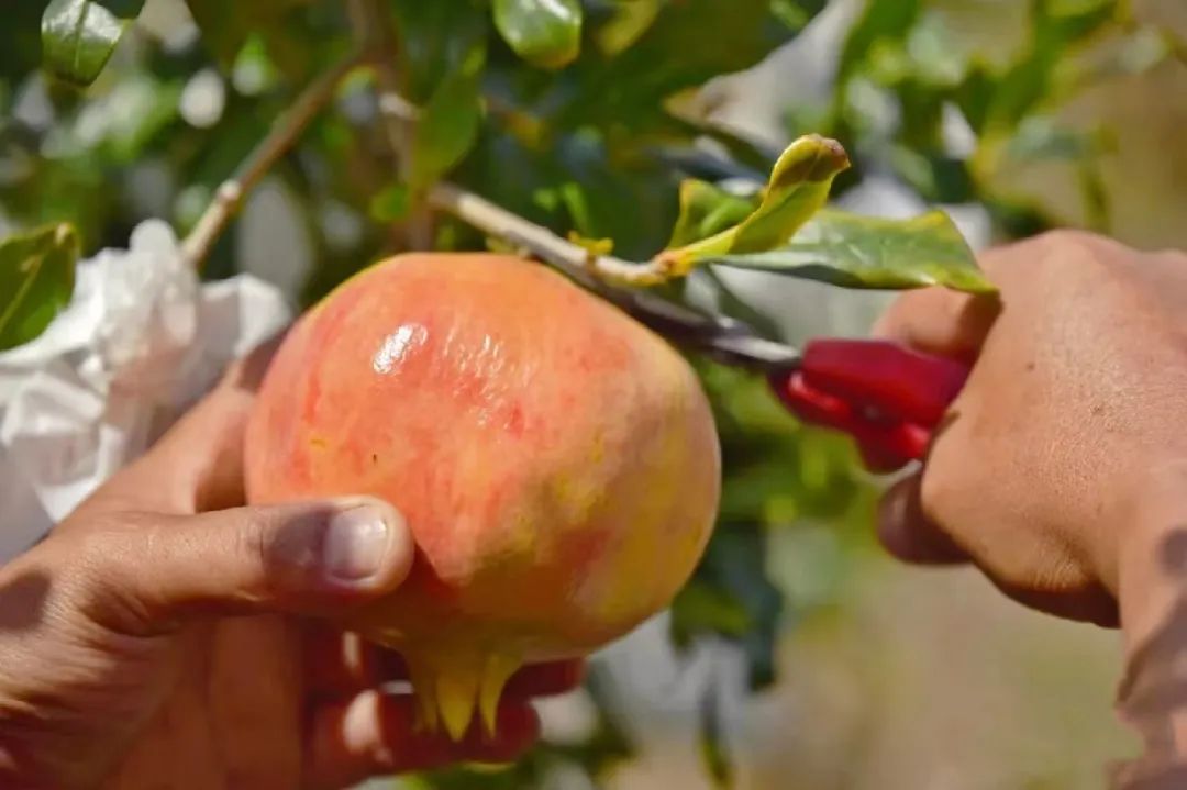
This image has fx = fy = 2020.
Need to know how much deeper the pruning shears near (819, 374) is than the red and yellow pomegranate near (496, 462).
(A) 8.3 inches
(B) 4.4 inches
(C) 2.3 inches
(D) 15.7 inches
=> (C) 2.3 inches
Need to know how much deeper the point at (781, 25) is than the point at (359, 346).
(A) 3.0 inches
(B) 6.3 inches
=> (A) 3.0 inches
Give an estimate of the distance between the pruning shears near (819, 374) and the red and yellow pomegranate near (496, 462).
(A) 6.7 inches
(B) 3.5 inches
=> (B) 3.5 inches
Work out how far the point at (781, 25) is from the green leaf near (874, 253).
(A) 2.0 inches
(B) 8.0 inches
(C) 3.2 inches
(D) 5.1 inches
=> (C) 3.2 inches
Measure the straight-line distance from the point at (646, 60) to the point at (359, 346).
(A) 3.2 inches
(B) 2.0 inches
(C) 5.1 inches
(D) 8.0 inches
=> (C) 5.1 inches
